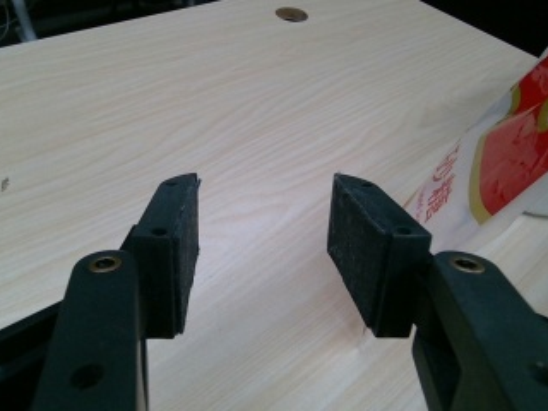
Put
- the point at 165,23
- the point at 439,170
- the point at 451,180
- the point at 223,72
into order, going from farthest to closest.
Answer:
1. the point at 165,23
2. the point at 223,72
3. the point at 439,170
4. the point at 451,180

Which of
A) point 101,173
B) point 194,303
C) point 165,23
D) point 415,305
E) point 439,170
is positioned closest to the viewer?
point 415,305

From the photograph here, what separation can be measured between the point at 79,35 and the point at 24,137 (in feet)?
0.633

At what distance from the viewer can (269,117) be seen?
15.43 inches

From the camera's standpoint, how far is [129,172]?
0.314 m

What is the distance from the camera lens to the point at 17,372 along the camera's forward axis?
58 mm

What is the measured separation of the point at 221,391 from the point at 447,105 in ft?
1.337

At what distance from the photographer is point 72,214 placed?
0.277 meters

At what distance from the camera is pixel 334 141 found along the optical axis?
0.384 m

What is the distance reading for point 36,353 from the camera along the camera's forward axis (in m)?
0.062

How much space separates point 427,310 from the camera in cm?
8.0

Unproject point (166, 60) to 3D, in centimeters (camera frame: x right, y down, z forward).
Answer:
(-12.8, -17.2, 43.1)

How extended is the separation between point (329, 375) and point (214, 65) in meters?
0.357

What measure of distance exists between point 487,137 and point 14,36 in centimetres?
183.9

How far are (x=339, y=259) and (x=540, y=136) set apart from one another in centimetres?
9.7

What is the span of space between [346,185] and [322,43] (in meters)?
0.460

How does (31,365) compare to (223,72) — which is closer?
(31,365)

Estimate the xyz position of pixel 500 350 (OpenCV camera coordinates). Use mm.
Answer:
(33, 21, 57)

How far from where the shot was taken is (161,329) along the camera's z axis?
84 mm

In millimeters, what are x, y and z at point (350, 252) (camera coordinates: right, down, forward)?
(20, 13, 102)

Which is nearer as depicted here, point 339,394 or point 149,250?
point 149,250

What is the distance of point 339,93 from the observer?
44.1 centimetres
